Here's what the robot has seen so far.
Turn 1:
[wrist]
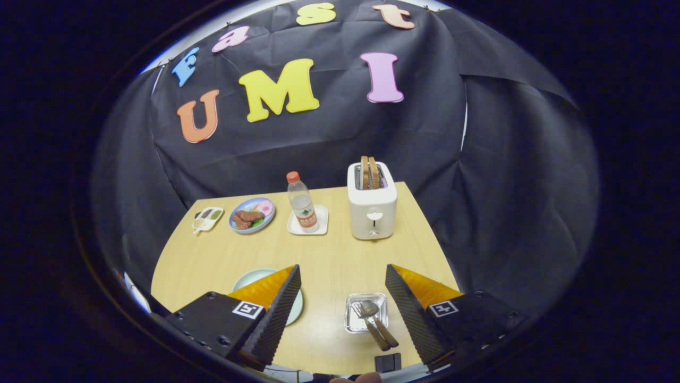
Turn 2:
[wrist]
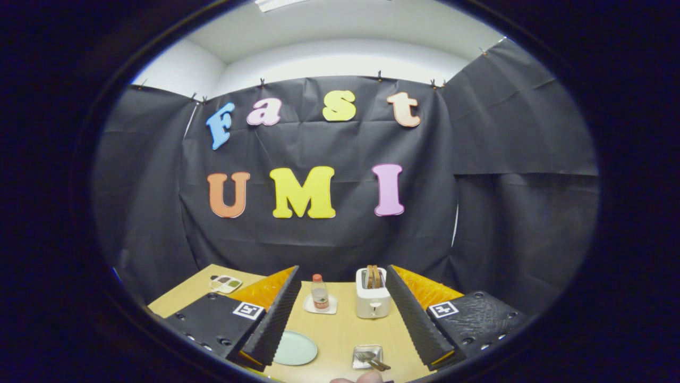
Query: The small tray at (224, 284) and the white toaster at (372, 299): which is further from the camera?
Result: small tray
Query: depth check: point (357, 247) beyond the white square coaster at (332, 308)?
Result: yep
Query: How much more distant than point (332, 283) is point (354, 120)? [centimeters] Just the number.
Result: 12.8
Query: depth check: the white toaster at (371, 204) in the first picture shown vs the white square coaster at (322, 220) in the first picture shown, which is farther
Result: white square coaster
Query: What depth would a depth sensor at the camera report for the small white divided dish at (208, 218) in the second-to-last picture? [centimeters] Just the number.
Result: 58.5
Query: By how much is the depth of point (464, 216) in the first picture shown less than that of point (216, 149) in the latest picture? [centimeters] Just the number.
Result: 11.7
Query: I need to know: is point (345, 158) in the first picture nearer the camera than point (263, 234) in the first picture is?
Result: nope
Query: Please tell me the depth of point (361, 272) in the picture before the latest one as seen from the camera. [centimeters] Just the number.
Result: 40.3
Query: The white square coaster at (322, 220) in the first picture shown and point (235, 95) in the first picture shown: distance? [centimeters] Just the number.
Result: 77.2
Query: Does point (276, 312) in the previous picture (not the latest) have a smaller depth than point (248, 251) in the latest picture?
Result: yep
